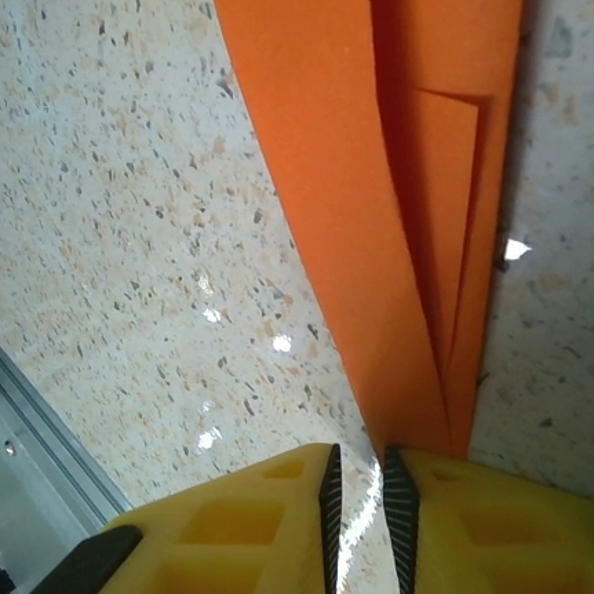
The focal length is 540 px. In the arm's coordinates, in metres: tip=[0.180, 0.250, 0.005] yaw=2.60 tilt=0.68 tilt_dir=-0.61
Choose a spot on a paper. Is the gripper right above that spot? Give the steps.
Paper: pixel (332, 138)
Spot straight below the gripper: (381, 458)
Offset right in the image ≈ -0.005 m
Offset up in the image ≈ 0.055 m
Image right, in the arm's axes = (cos(yaw), sin(yaw)) = (cos(2.60), sin(2.60)) = (-0.857, 0.516)
Image up, in the arm's axes = (-sin(yaw), cos(yaw)) = (-0.516, -0.857)
Move = offset right × image right + offset up × image up = -0.005 × (-0.857, 0.516) + 0.055 × (-0.516, -0.857) = (-0.024, -0.050) m
Target = tip + move = (0.180, 0.250) + (-0.024, -0.050) = (0.156, 0.200) m
Length of the move = √((-0.024)² + (-0.050)²) = 0.055 m
Lined up (within 0.02 m)? 0.055 ≥ 0.02, so no
